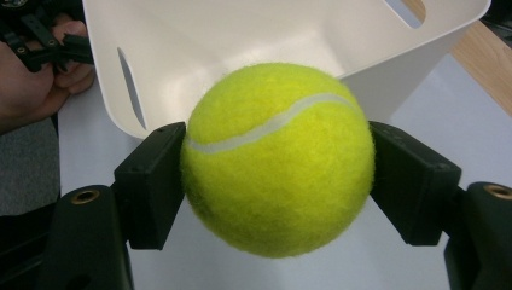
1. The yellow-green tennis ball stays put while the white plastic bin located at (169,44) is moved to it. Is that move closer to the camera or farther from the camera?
Closer.
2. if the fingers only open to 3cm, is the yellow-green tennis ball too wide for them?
Yes.
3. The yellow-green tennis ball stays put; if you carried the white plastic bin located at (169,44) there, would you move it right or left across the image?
Right.
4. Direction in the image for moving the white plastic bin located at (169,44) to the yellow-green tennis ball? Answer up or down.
Down.
